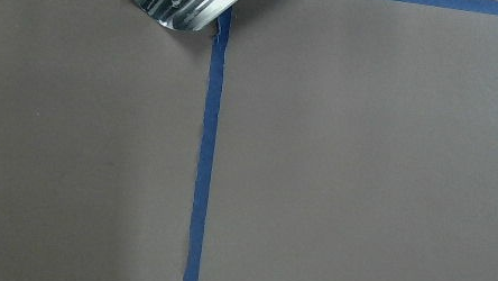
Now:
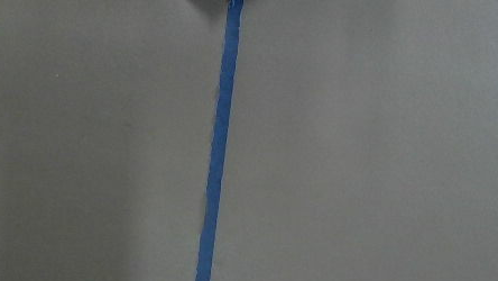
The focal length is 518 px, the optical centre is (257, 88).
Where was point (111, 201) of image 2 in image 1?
[92, 242]
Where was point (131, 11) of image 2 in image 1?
[114, 48]
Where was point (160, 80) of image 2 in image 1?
[144, 117]
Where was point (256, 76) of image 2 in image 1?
[241, 114]
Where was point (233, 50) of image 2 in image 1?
[218, 87]
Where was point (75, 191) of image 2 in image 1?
[55, 231]
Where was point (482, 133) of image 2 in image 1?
[471, 171]
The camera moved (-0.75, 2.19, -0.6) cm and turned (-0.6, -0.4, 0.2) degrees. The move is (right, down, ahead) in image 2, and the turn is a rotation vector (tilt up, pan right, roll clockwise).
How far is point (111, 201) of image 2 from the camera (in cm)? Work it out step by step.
In image 1: (92, 242)
Lens distortion: small
Corrected for the turn = (92, 242) rotated by (0.6, 0.4, -0.2) degrees = (97, 236)
Disparity in y = 236 - 201 = 35 px
Pixels from centre = 236 - 88 = 148 px
Depth = (focal length * move down - pixels from centre * move ahead) / disparity = (518 * 2.19 - 148 * (-0.6)) / 35 = (1134.42 - (-88.8)) / 35 = 1223.22 / 35 = 34.9 cm
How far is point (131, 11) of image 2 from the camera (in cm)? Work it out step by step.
In image 1: (114, 48)
Lens distortion: small
Corrected for the turn = (114, 48) rotated by (0.6, 0.4, -0.2) degrees = (118, 43)
Disparity in y = 43 - 11 = 32 px
Pixels from centre = 43 - 88 = -45 px
Depth = (focal length * move down - pixels from centre * move ahead) / disparity = (518 * 2.19 - (-45) * (-0.6)) / 32 = (1134.42 - 27) / 32 = 1107.42 / 32 = 34.6 cm
